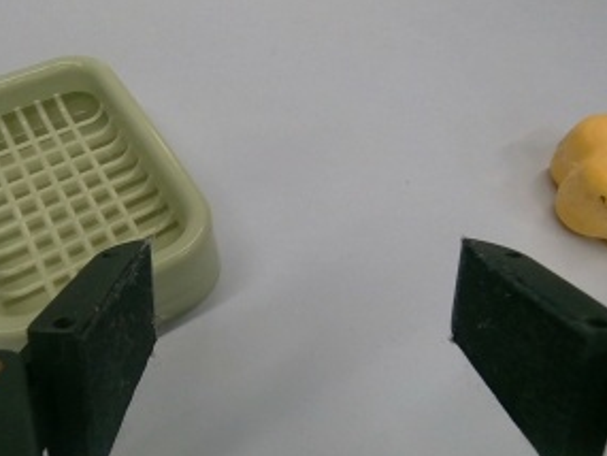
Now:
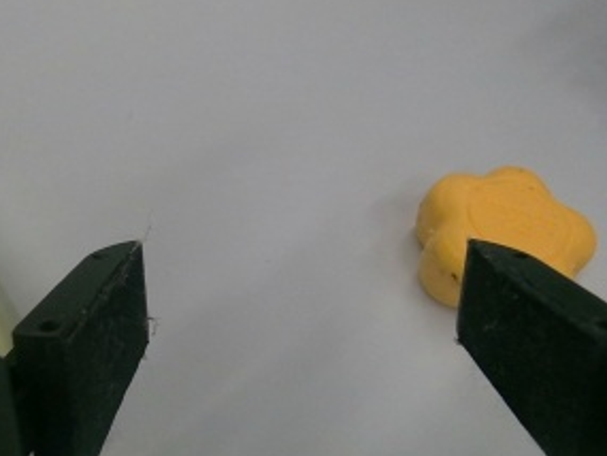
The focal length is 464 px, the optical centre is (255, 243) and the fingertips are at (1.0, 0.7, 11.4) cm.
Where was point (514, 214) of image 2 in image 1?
out of view
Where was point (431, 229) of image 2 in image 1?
[573, 162]
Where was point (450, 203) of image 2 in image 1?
[599, 136]
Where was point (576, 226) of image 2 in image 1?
out of view
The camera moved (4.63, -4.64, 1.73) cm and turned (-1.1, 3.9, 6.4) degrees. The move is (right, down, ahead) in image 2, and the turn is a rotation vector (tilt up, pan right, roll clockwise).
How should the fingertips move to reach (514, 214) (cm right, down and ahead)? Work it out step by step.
Match in image 1: out of view, so can't triangulate
Depth by eye ~ 17.2 cm
Right of the camera = (x - centre x) * depth / focal length = (514 - 255) * 17.2 / 464 = 9.6 cm
Down from the camera = (y - centre y) * depth / focal length = (214 - 243) * 17.2 / 464 = -1.1 cm
Offset = (right, down, depth) - fingertips = (9.6, -1.1, 17.2) - (1.0, 0.7, 11.4) = (8.6, -1.8, 5.8) cm
Would the fingertips close on that exact spot? no
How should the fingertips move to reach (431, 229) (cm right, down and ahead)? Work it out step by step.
Match in image 1: (573, 162)
Lens distortion: small
Corrected for the turn = (573, 162) rotated by (1.1, -3.9, -6.4) degrees = (519, 124)
Shift in y = 124 - 229 = -105 px
Pixels from centre = 124 - 243 = -119 px
Depth = (focal length * move down - pixels from centre * move ahead) / shift = (464 * (-4.64) - (-119) * 1.73) / (-105) = (-2152.96 - (-205.87)) / (-105) = -1947.09 / (-105) = 18.5 cm
Right of the camera = (x - centre x) * depth / focal length = (431 - 255) * 18.5 / 464 = 7.0 cm
Down from the camera = (y - centre y) * depth / focal length = (229 - 243) * 18.5 / 464 = -0.6 cm
Offset = (right, down, depth) - fingertips = (7.0, -0.6, 18.5) - (1.0, 0.7, 11.4) = (6.0, -1.3, 7.1) cm
Would the fingertips close on that exact spot? no
